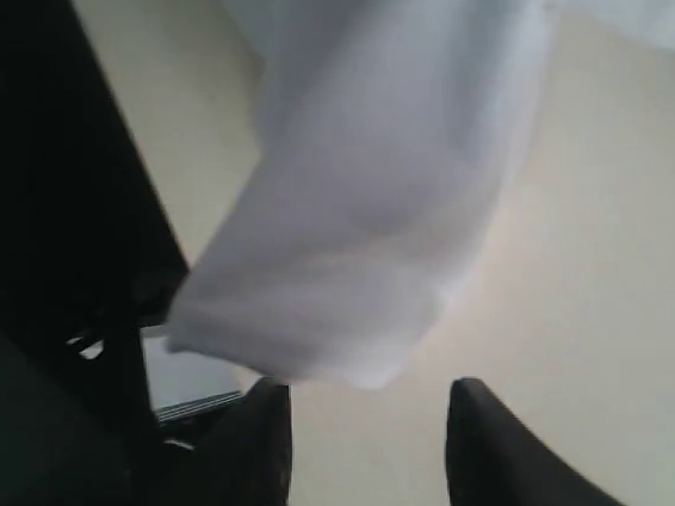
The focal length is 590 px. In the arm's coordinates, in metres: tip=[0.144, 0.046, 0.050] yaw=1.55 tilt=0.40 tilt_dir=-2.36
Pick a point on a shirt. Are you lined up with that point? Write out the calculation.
Shirt: pixel (370, 221)
Going straight down, the gripper lands at: (426, 340)
Offset right in the image ≈ -0.016 m
Offset up in the image ≈ 0.039 m
Image right, in the arm's axes = (cos(yaw), sin(yaw)) = (cos(1.55), sin(1.55)) = (0.021, 1.000)
Image up, in the arm's axes = (-sin(yaw), cos(yaw)) = (-1.000, 0.021)
Move = offset right × image right + offset up × image up = -0.016 × (0.021, 1.000) + 0.039 × (-1.000, 0.021) = (-0.039, -0.015) m
Target = tip + move = (0.144, 0.046) + (-0.039, -0.015) = (0.105, 0.031) m
Length of the move = √((-0.039)² + (-0.015)²) = 0.042 m
Lined up (within 0.02 m)? 0.042 ≥ 0.02, so no
